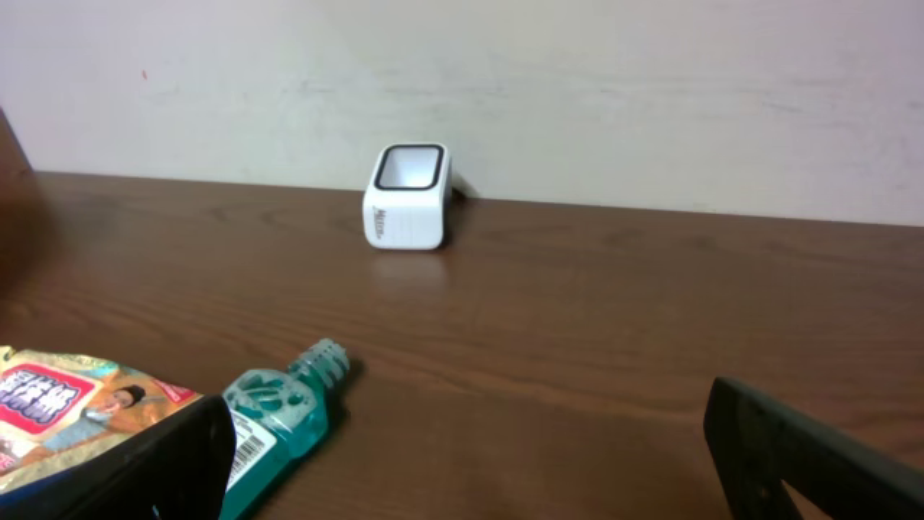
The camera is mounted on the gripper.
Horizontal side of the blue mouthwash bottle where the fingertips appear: right
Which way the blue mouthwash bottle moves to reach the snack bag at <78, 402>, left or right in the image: left.
